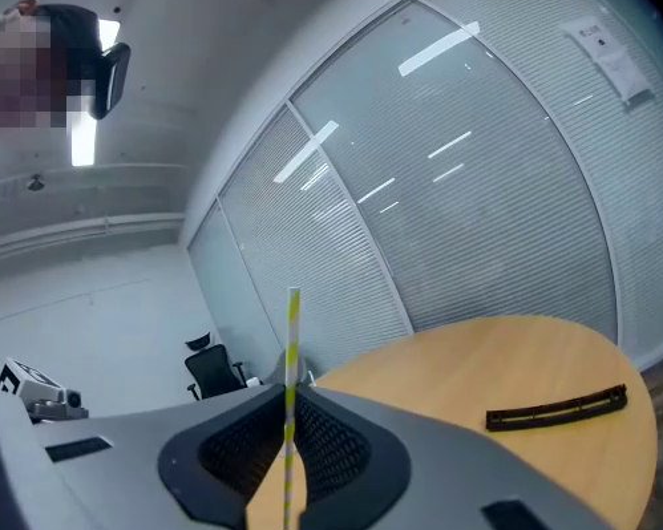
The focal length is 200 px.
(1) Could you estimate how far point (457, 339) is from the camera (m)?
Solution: 0.68
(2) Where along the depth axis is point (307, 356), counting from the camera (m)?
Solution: 1.50
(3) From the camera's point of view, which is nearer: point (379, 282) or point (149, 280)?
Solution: point (379, 282)
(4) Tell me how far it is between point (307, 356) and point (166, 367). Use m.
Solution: 1.85
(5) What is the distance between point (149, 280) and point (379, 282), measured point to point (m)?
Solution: 2.72
